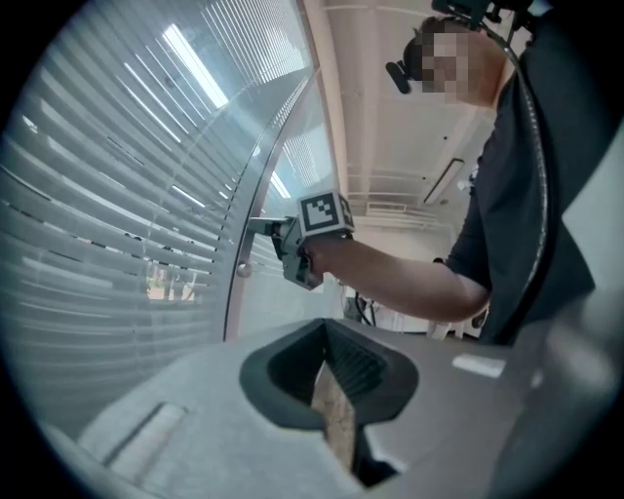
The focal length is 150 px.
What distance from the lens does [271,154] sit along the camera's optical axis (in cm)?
41.3

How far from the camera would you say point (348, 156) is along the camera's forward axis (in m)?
2.535

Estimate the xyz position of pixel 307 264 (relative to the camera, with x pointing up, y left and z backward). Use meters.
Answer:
(-0.027, 0.011, -0.241)

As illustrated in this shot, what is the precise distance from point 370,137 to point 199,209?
284.3 cm

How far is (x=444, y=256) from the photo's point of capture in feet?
9.271

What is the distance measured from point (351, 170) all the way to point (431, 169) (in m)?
1.644

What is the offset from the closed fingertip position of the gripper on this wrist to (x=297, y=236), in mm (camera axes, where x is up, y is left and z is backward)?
(71, 33, -112)

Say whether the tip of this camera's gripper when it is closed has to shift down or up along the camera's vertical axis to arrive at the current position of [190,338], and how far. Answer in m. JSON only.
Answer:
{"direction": "down", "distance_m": 0.114}

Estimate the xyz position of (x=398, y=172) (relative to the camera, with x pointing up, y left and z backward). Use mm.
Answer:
(1548, -1731, -2597)

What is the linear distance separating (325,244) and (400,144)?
9.669 feet

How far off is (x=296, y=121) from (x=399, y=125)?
2272 mm

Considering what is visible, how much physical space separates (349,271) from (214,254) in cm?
25.8

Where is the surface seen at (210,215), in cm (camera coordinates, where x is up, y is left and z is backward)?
(6.3, 20.1, -24.8)

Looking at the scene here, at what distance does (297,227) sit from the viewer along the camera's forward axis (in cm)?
22.3

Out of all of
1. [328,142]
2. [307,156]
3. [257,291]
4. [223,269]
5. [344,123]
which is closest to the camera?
[223,269]

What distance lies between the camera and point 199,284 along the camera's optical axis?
22.9cm

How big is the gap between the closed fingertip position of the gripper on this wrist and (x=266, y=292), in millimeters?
378

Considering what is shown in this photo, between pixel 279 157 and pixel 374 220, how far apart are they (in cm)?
324.1

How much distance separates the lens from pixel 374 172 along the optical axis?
2729mm

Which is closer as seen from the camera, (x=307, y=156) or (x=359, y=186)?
(x=307, y=156)

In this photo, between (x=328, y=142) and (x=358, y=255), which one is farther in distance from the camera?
(x=328, y=142)

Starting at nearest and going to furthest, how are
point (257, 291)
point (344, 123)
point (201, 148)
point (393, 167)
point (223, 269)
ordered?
point (201, 148) < point (223, 269) < point (257, 291) < point (344, 123) < point (393, 167)

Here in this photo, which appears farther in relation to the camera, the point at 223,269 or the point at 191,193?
the point at 223,269

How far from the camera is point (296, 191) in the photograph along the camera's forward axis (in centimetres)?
62.8

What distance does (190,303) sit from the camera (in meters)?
0.208

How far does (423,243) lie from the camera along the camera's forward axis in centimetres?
304.4

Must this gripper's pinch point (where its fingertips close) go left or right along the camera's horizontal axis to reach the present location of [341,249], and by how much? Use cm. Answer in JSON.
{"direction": "right", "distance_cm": 3.3}
